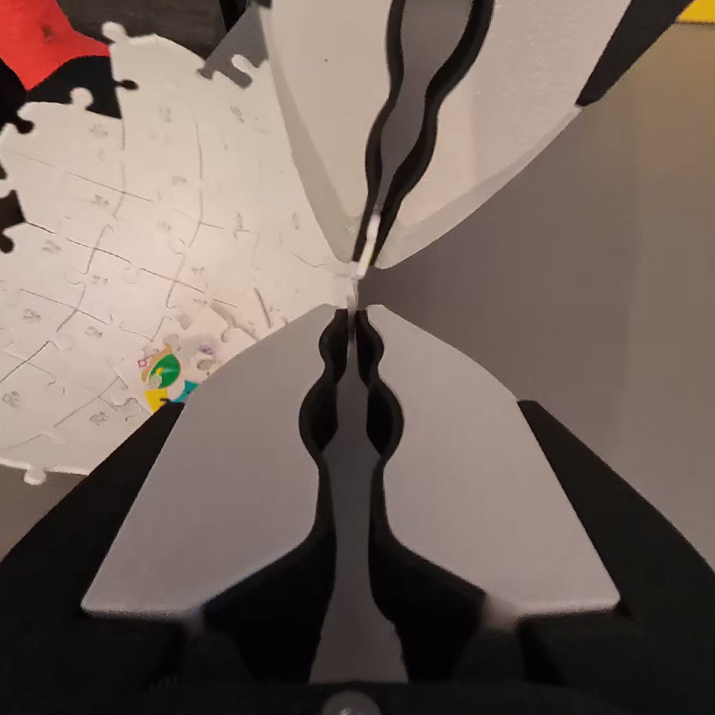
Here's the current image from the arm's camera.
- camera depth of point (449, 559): 7.0 centimeters
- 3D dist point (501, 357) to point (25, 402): 16.1 centimeters
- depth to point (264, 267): 18.6 centimeters
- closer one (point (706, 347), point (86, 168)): point (86, 168)
